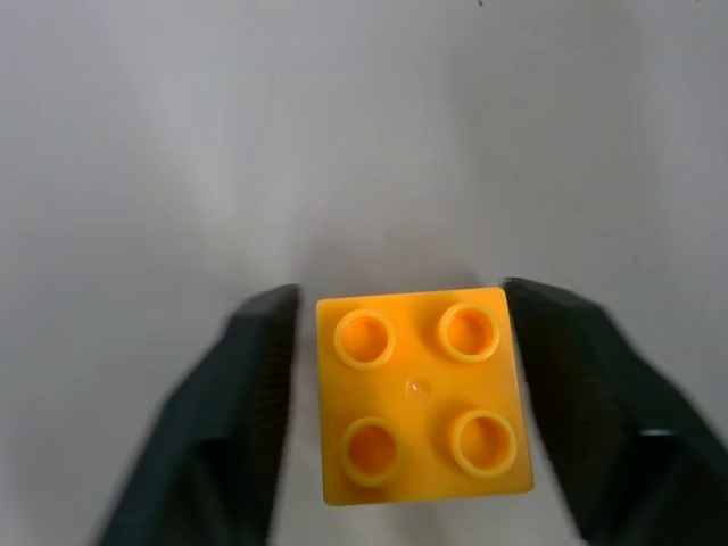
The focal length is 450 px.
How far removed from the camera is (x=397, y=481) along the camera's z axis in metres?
0.073

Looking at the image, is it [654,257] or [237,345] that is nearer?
[237,345]

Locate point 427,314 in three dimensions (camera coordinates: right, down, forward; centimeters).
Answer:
(1.2, 0.7, 8.4)

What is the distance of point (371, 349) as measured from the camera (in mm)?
83

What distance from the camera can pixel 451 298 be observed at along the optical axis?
8.5 cm

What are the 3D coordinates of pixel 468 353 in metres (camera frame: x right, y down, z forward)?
(0.018, 0.014, 0.079)

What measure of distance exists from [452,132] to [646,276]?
0.198 ft

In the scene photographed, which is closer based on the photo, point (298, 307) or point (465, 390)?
point (465, 390)

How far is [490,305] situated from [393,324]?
0.020 metres

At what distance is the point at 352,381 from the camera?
7.9cm

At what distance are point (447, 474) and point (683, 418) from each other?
0.036m

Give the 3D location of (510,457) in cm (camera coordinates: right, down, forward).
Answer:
(2.4, 3.0, 7.2)

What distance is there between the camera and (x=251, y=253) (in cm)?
11.3

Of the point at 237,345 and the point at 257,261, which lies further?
the point at 257,261

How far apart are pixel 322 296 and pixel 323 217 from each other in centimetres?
2.1

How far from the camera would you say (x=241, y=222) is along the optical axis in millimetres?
115

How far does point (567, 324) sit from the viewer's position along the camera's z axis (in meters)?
0.085

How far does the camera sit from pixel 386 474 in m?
0.071

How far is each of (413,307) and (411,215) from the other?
0.036 metres

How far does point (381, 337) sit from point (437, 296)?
0.013 m

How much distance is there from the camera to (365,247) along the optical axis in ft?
0.368
